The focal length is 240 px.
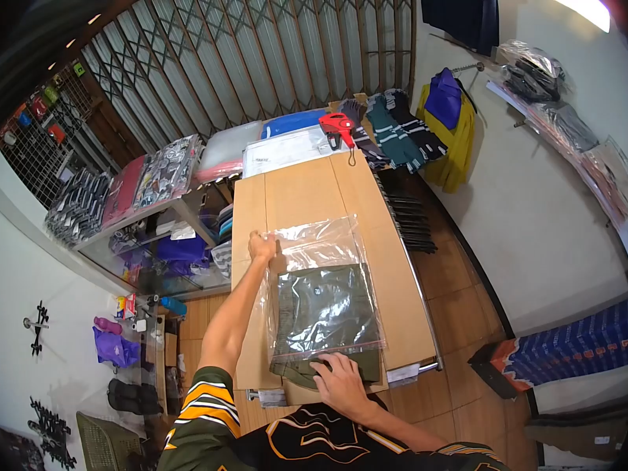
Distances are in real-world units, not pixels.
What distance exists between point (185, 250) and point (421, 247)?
1341 millimetres

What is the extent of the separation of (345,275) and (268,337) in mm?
250

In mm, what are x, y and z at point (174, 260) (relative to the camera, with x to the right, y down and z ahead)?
(-918, 162, 1389)

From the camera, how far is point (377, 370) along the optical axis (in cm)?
46.7

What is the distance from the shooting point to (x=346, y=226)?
0.698 meters

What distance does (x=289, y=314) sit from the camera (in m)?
0.574

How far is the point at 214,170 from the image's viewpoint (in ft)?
3.470

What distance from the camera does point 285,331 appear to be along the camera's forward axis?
555mm

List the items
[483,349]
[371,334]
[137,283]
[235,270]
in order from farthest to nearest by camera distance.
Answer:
[137,283] > [483,349] > [235,270] > [371,334]

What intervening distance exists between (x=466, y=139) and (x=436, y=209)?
2.343ft

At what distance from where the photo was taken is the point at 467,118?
3.232 feet

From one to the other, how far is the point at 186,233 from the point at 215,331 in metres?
0.805

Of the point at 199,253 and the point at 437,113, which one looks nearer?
the point at 437,113

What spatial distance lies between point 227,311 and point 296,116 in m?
1.150

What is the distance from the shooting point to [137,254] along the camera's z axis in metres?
1.600

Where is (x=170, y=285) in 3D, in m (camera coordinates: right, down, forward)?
(-1.176, 0.399, 1.685)

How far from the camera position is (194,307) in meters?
1.727

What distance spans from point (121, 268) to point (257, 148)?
1.492m

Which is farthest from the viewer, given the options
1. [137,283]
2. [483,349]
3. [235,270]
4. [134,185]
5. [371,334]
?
[137,283]

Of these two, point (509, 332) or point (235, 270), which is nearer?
point (235, 270)

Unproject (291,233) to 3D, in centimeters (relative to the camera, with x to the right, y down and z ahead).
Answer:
(-6.8, -0.6, 72.3)

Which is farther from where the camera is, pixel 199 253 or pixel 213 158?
pixel 199 253

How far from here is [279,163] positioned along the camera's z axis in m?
0.918
